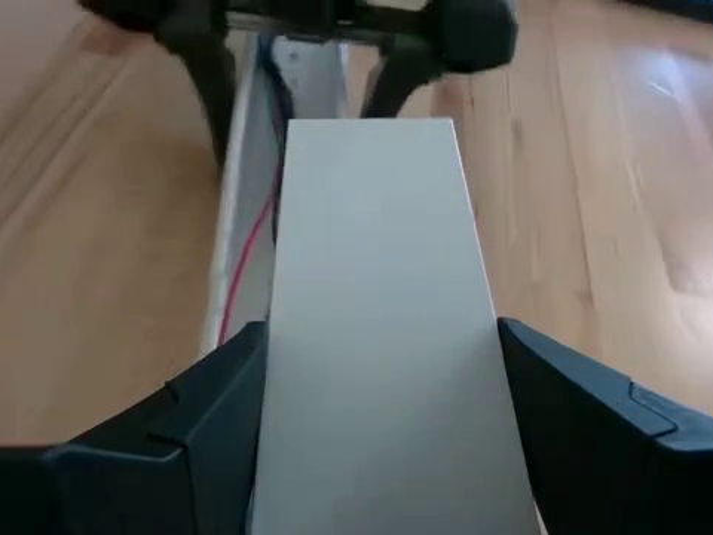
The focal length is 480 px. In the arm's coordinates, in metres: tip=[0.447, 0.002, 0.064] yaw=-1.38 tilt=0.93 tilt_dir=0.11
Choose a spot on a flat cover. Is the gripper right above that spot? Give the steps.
Flat cover: at (378, 311)
Where the gripper would land: (401, 351)
Offset right in the image ≈ -0.006 m
Offset up in the image ≈ 0.004 m
Image right, in the arm's axes = (cos(yaw), sin(yaw)) = (cos(-1.38), sin(-1.38)) = (0.190, -0.982)
Image up, in the arm's axes = (-sin(yaw), cos(yaw)) = (0.982, 0.190)
Move = offset right × image right + offset up × image up = -0.006 × (0.190, -0.982) + 0.004 × (0.982, 0.190) = (0.003, 0.007) m
Target = tip + move = (0.447, 0.002) + (0.003, 0.007) = (0.450, 0.009) m
Length of the move = √(0.003² + 0.007²) = 0.008 m
Lined up (within 0.02 m)? 0.008 < 0.02, so yes
